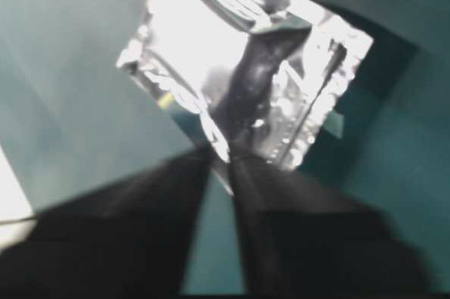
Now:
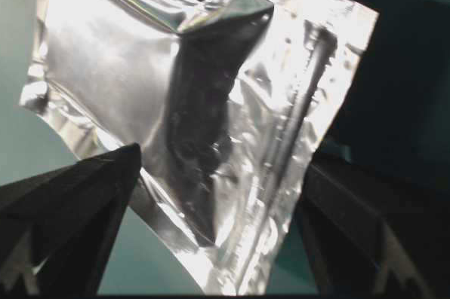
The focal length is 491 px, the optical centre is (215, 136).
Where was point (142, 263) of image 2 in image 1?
hidden
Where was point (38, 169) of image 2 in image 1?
[116, 114]
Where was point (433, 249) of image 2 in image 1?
on the gripper
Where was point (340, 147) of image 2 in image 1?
[337, 113]
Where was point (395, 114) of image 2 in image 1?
[371, 96]
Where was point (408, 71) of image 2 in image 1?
[382, 72]
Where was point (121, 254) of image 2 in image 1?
hidden
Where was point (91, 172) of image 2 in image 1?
on the gripper
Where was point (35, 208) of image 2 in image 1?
on the gripper
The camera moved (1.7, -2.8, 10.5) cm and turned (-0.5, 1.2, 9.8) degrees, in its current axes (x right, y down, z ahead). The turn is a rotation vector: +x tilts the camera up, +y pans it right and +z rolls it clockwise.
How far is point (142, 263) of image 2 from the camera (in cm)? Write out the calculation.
Match in image 1: hidden, so can't triangulate
Depth: about 24.4 cm
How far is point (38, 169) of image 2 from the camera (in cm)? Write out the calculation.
Match in image 1: (116, 114)
Lens distortion: small
Without the rotation = (116, 114) rotated by (0.5, -1.2, -9.8) degrees = (103, 128)
Shift in x = 103 - 38 = 65 px
Pixels from centre = 103 - 215 = -112 px
Depth = (focal length * move right - pixels from centre * move ahead) / shift = (491 * 1.7 - (-112) * 10.5) / 65 = (834.7 - (-1176)) / 65 = 2010.7 / 65 = 30.9 cm
